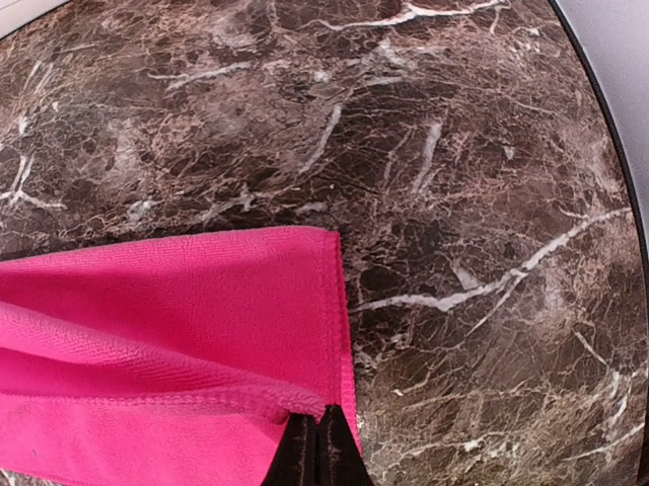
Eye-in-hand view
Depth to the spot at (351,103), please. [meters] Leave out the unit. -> 0.169
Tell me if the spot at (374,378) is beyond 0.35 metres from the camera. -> No.
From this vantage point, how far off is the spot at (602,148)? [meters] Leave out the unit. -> 0.172
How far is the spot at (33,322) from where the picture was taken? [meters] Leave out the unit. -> 0.141
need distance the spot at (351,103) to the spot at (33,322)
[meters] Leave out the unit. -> 0.206
